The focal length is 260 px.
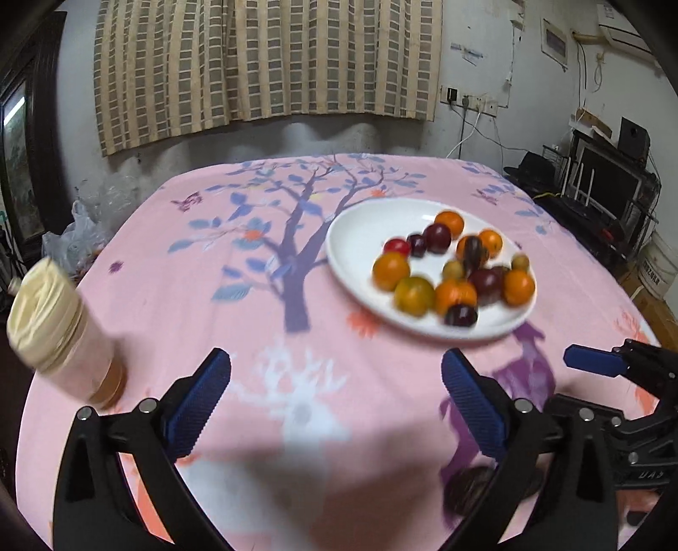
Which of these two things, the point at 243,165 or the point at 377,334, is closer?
the point at 377,334

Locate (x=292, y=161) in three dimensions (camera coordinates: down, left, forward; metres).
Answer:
(-0.279, 0.103, 0.572)

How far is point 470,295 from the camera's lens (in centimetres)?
21.6

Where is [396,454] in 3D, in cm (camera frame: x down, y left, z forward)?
(12.2, -4.2, 14.8)

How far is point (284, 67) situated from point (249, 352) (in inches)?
36.70

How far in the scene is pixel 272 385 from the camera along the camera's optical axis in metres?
0.19

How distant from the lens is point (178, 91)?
0.60 m

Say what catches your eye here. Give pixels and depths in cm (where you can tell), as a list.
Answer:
- white plate [360,237]: 32.4 cm
- cream lid [55,326]
- bucket [653,267]
- red tomato [396,246]

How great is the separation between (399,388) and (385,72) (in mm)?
953

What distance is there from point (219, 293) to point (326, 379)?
0.486 feet

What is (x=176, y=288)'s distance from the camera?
0.26 m

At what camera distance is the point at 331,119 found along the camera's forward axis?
2.996 feet

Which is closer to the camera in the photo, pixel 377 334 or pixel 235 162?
pixel 377 334

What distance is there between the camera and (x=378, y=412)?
0.566ft

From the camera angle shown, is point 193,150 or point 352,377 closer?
point 352,377

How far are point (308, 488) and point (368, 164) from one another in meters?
0.60

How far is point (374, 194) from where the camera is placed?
440mm

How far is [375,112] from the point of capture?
79.1 centimetres
